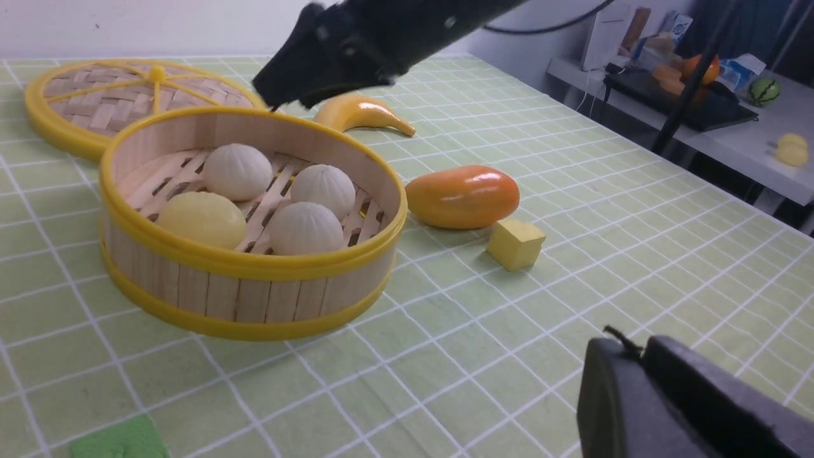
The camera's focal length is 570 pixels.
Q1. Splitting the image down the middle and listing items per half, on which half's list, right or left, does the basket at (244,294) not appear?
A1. Right

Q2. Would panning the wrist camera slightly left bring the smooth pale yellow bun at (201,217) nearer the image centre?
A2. Yes

